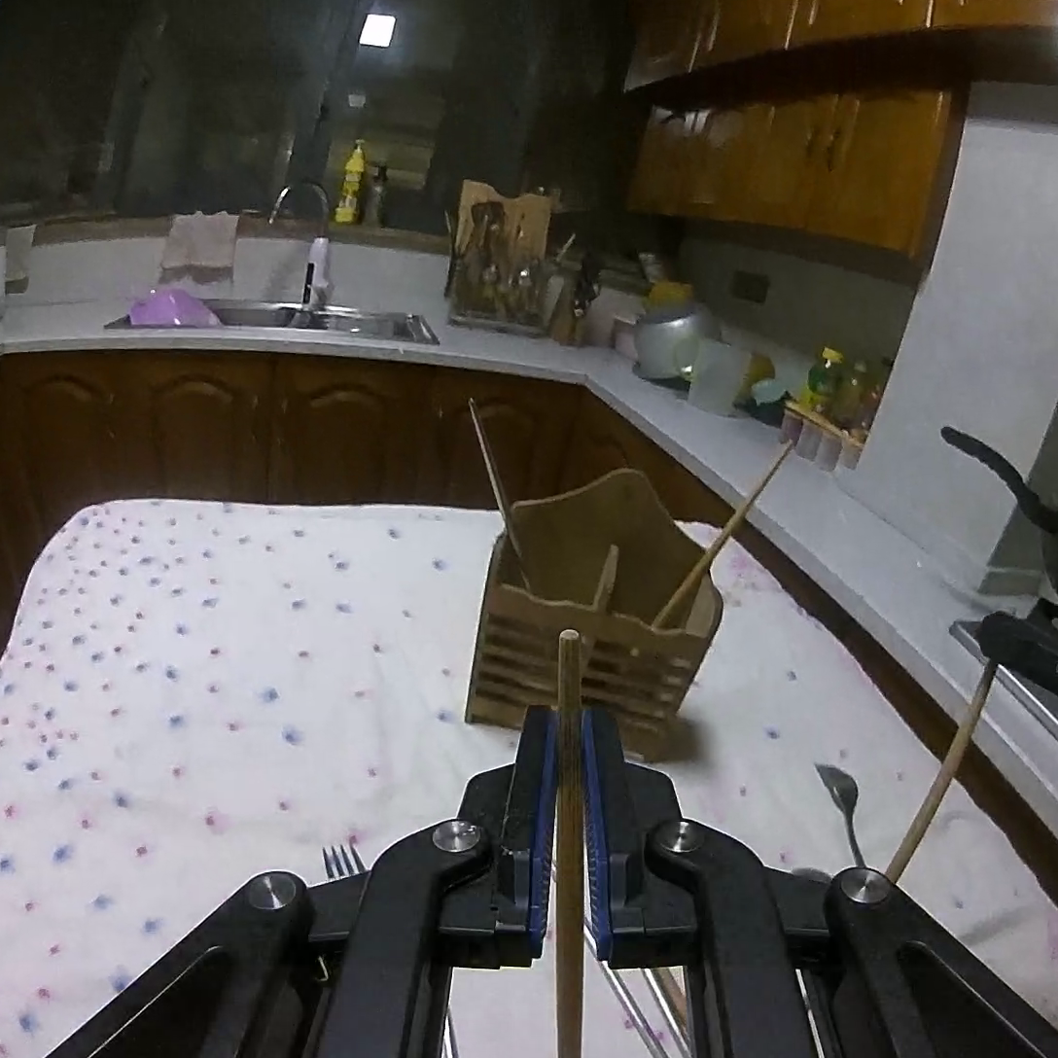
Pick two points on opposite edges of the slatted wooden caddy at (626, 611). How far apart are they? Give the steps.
True size ≈ 14.6 cm
Opposite edges: (485, 581), (715, 630)
Apparent size = √((715 − 485)² + (630 − 581)²) = 235 px
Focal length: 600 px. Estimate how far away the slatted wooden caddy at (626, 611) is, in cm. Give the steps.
Distance from the camera = focal length × true size ÷ apparent size = 600 × 14.6 ÷ 235 = 37.3 cm
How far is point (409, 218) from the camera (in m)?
1.617
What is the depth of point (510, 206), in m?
1.436
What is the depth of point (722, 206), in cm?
129.2
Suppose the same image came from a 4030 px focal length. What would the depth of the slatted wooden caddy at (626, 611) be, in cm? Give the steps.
Distance from the camera = focal length × true size ÷ apparent size = 4030 × 14.6 ÷ 235 = 250.4 cm
